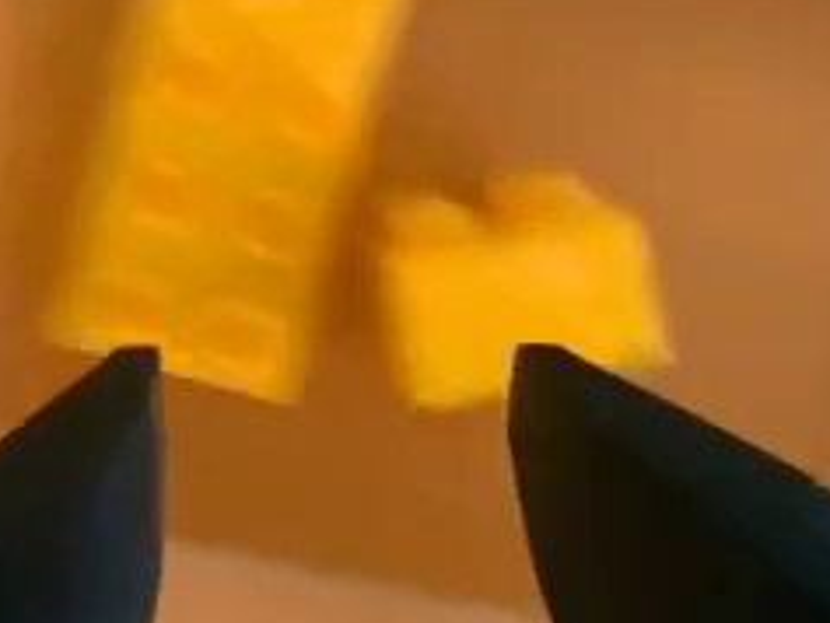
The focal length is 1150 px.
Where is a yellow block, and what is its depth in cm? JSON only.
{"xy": [523, 274], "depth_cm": 16.6}
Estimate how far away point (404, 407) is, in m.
0.193
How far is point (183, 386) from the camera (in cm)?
19.0
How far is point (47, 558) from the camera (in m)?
0.067
